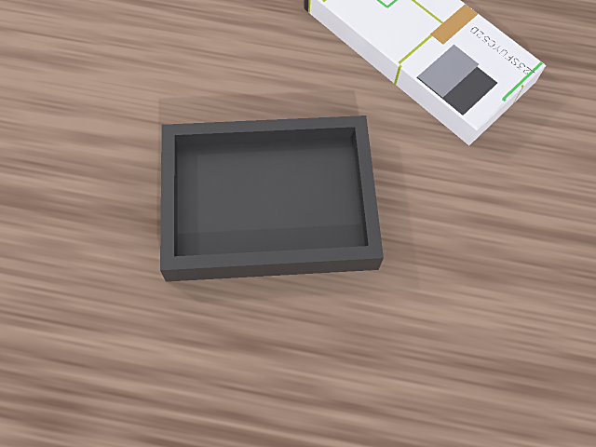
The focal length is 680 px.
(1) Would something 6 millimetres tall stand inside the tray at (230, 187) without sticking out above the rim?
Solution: Yes.
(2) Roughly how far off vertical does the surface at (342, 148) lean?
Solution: Approx. 90 degrees.
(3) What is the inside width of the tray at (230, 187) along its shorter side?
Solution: Approx. 53 millimetres.
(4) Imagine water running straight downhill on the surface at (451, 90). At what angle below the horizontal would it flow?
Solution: Approx. 0 degrees.
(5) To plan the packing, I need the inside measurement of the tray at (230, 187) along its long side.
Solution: Approx. 75 millimetres.
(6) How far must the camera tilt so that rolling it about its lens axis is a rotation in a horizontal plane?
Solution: Approx. 23 degrees.
